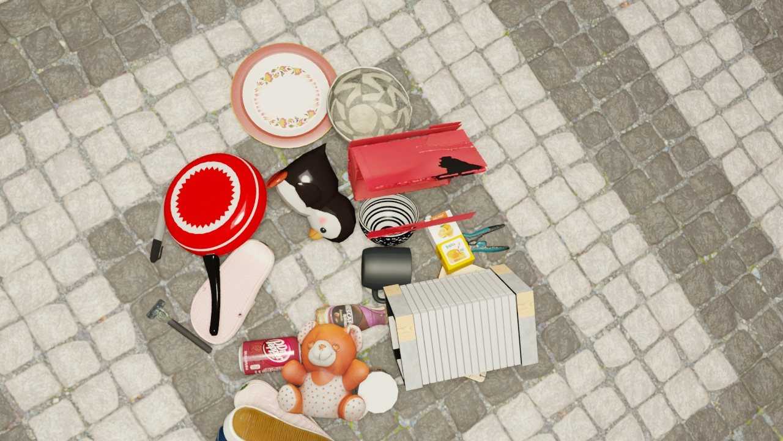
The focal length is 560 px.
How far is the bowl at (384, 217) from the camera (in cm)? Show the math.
Edge pixels: (357, 220), (418, 220)
True size across the view ≈ 12.5 cm
Size in the image = 418 - 357 = 61 px
Depth = focal length * true size / size in the image = 560 * 12.5 / 61 = 114.8 cm
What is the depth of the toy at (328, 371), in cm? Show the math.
Edge pixels: (322, 324), (323, 418)
True size across the view ≈ 17.2 cm
Size in the image = sqrt((323 - 322)^2 + (418 - 324)^2) = 94 px
Depth = focal length * true size / size in the image = 560 * 17.2 / 94 = 102.5 cm
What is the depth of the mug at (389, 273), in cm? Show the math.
Edge pixels: (384, 246), (384, 303)
True size across the view ≈ 11.4 cm
Size in the image = 303 - 246 = 57 px
Depth = focal length * true size / size in the image = 560 * 11.4 / 57 = 112.0 cm
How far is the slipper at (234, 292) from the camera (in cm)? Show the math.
Edge pixels: (260, 241), (202, 338)
True size across the view ≈ 22.1 cm
Size in the image = sqrt((260 - 202)^2 + (338 - 241)^2) = 113 px
Depth = focal length * true size / size in the image = 560 * 22.1 / 113 = 109.5 cm
